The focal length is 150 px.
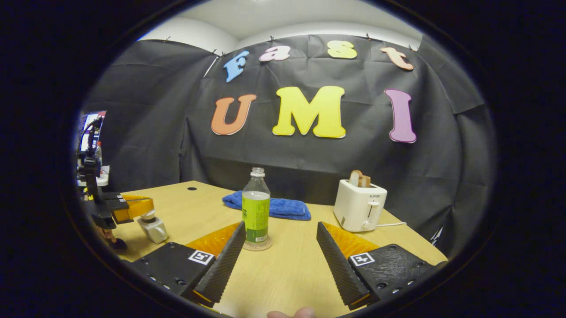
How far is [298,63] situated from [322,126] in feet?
1.77

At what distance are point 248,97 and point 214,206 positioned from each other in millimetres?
730

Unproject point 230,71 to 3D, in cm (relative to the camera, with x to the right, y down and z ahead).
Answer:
(-47.0, -89.2, 90.8)

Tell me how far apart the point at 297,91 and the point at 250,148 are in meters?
0.43

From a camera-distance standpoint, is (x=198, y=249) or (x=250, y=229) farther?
(x=250, y=229)

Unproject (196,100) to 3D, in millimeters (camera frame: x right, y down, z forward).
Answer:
(-806, -636, 982)

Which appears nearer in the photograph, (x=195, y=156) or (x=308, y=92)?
(x=308, y=92)

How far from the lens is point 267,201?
283 millimetres

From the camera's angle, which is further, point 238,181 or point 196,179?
point 196,179

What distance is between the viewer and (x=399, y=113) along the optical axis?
0.43 meters

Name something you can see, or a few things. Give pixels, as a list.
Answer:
- teapot (153, 229)

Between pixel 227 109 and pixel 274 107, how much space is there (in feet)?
1.15

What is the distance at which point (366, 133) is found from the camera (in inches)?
20.85

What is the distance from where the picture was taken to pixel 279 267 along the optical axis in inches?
8.43

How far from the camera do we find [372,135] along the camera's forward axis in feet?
1.69

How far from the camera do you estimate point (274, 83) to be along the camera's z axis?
2.402 ft

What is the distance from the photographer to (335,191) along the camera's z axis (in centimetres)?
60.2

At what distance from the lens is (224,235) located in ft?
0.34
